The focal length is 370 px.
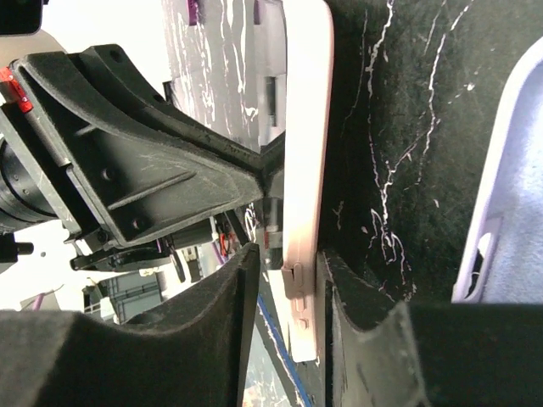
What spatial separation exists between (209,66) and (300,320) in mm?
254

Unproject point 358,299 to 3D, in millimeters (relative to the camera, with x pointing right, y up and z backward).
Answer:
(20, -22, -84)

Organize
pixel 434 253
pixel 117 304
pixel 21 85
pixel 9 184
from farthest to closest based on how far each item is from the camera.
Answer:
pixel 117 304 → pixel 9 184 → pixel 21 85 → pixel 434 253

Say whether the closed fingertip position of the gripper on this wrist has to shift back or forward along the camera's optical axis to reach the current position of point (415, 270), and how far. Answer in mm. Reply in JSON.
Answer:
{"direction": "back", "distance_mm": 31}

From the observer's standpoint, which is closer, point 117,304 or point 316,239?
point 316,239

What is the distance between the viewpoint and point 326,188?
168mm

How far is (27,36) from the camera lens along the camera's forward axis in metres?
0.200

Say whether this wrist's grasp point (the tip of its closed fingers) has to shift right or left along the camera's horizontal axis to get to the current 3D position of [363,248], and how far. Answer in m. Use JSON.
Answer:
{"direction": "right", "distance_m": 0.032}

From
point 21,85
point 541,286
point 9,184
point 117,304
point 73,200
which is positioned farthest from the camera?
point 117,304

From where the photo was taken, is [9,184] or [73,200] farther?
[9,184]

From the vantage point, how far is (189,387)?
0.066m

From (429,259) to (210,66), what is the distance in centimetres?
27.5

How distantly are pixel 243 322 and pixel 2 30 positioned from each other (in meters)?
0.187

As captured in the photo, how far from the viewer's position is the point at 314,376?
0.262 m

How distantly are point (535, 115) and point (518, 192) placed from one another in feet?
0.052

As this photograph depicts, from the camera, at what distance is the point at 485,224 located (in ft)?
0.264

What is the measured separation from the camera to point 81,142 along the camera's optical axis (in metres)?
0.181

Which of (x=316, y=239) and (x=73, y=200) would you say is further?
(x=73, y=200)

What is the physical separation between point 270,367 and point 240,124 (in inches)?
10.33

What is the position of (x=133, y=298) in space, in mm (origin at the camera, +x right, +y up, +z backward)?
(-980, -686, -2719)

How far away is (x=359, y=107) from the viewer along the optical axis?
12.7 centimetres

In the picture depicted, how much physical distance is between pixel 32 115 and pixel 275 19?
0.121 meters

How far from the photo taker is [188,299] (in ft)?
0.291

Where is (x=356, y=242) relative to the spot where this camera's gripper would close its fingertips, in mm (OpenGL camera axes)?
(30, 3, -3)

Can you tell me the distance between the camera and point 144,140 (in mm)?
176

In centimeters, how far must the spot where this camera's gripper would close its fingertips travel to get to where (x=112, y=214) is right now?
9.3

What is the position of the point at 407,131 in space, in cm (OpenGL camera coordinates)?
(4.1, 2.2, -10.7)
